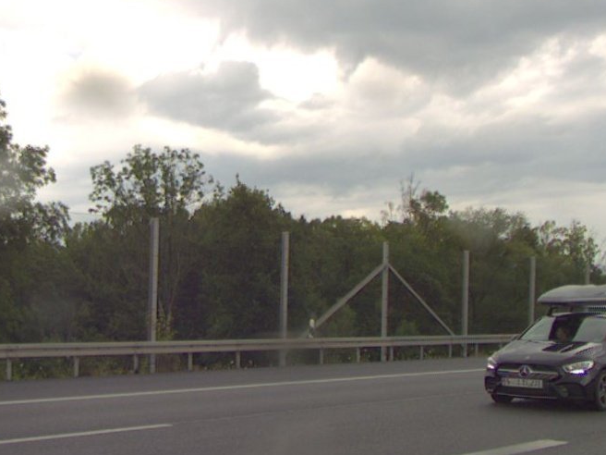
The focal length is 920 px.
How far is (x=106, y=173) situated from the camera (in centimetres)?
7651

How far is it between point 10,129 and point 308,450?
40.4 meters

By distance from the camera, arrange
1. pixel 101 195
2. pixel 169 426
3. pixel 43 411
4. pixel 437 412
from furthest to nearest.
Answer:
pixel 101 195 > pixel 437 412 > pixel 43 411 > pixel 169 426

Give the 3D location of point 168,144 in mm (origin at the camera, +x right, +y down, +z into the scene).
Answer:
(-11161, -6663, 76301)

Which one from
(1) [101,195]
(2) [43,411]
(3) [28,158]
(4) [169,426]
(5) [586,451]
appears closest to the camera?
(5) [586,451]

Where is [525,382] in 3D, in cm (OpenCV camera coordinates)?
(351, 245, 1594)

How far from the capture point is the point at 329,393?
55.6 ft

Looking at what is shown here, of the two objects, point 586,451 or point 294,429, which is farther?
point 294,429

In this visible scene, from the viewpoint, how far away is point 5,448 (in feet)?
30.0

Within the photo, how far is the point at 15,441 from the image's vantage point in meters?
9.53

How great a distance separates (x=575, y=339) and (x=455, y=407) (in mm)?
3608

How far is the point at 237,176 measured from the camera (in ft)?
213

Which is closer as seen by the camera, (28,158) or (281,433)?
(281,433)

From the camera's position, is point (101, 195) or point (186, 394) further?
point (101, 195)

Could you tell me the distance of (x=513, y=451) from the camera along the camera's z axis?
10335 mm

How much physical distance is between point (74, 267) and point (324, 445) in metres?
58.5

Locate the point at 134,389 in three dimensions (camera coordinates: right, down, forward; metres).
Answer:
(-3.16, 2.93, 16.98)

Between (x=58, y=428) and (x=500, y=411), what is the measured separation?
6.83 metres

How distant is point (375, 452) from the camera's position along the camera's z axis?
9.95 m

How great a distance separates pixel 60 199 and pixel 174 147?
34.0m

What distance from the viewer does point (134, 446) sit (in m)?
9.66

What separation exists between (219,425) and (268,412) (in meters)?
1.58

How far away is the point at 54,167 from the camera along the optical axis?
153 feet
